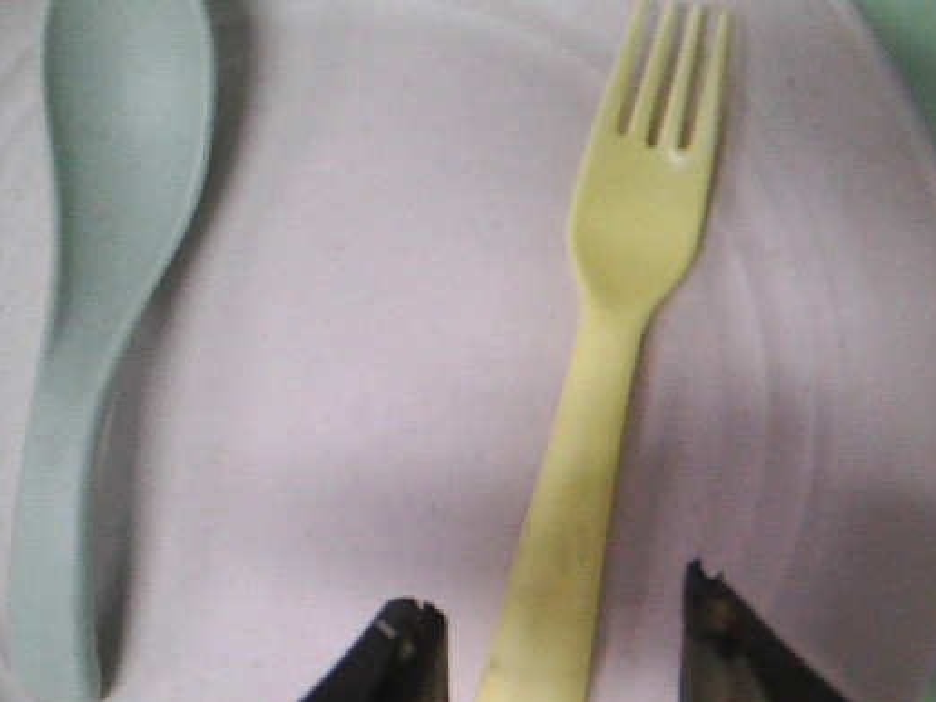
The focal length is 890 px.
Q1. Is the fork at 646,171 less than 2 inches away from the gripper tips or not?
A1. no

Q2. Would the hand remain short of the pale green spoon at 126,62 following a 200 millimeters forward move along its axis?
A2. no

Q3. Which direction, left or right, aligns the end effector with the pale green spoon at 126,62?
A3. left

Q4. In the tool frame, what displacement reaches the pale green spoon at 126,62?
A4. left 3.1 inches, then up 2.9 inches, then forward 3.0 inches

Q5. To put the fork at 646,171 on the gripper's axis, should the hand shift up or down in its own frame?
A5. up

